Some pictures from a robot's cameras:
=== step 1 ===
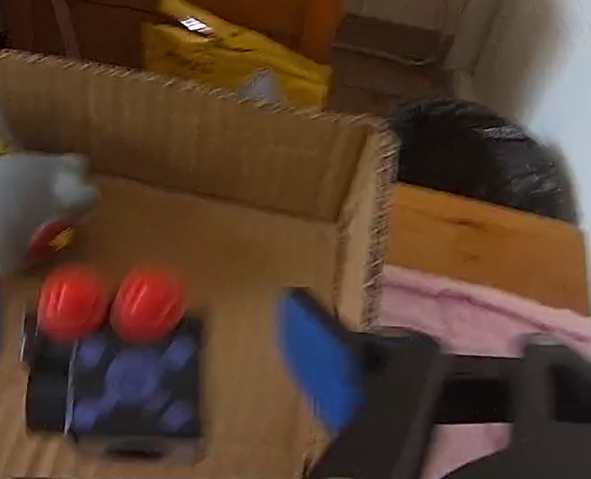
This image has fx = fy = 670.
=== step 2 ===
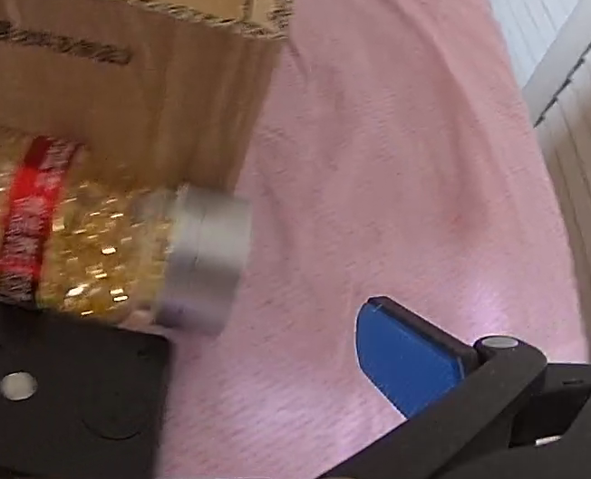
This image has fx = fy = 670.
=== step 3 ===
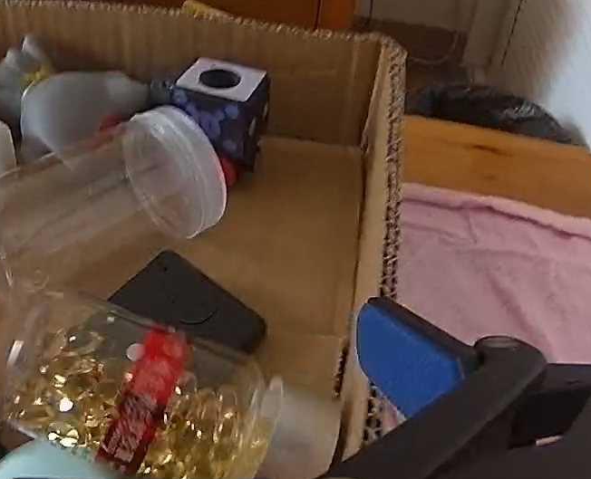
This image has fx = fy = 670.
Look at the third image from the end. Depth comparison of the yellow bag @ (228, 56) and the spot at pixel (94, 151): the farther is the yellow bag @ (228, 56).
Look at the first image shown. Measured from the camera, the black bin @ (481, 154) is 87.1 centimeters away.
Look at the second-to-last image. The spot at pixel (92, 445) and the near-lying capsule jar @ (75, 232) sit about 5.4 centimeters from each other.
